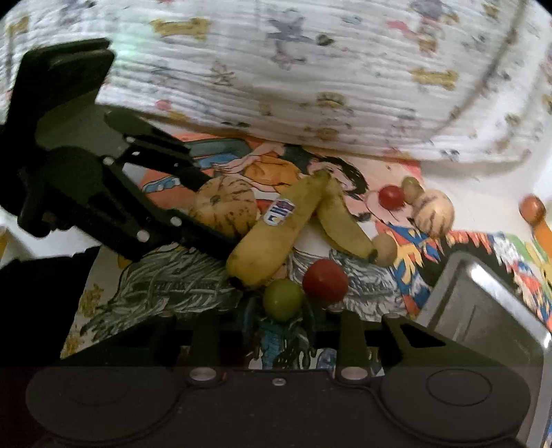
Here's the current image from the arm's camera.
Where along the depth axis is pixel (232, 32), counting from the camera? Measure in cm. Close to 21.0 cm.
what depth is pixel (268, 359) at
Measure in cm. Depth: 14.0 cm.
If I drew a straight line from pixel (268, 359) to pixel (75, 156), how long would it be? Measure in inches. Around 6.8 in, point to point.
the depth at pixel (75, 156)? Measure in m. 0.117 m or so.
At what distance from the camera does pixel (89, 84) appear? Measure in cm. Pixel (89, 84) sits about 11.8 cm away.
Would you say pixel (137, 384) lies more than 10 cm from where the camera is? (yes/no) No.
